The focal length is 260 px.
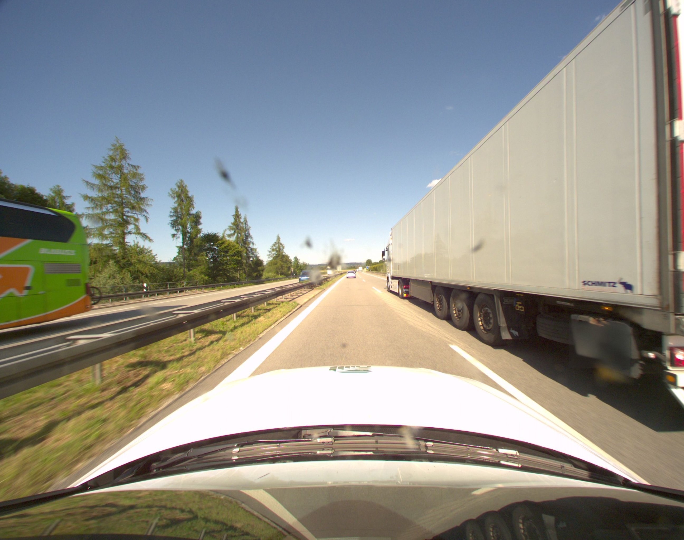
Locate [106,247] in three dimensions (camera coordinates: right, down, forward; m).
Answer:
(-9.46, -0.82, 10.06)

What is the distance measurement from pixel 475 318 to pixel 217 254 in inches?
1362

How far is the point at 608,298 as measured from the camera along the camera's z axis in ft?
8.45

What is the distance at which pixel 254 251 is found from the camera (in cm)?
4822

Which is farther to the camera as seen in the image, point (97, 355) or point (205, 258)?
point (205, 258)

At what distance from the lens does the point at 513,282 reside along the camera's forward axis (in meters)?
4.08

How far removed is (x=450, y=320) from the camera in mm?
6755

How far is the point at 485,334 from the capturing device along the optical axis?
514cm

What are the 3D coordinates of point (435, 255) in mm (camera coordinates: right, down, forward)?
(2670, -396, 7684)

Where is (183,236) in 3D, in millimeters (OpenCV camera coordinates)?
(-19794, -3810, 31039)

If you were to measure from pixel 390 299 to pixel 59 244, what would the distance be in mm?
12655

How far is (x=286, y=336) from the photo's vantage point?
5.90 metres

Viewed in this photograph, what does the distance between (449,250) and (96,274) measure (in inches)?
489

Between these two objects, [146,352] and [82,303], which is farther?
[82,303]

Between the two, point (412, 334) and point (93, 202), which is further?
point (93, 202)

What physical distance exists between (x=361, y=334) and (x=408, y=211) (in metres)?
6.79

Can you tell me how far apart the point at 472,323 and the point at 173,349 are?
611cm

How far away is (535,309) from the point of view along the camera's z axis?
12.0 feet

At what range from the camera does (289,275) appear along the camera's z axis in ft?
251

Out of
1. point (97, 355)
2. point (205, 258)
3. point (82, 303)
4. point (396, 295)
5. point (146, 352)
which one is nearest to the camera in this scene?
point (97, 355)

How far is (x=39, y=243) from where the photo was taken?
7889 millimetres

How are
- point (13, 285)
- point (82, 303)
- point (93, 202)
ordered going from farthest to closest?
point (93, 202) → point (82, 303) → point (13, 285)

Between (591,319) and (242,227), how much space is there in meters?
48.1
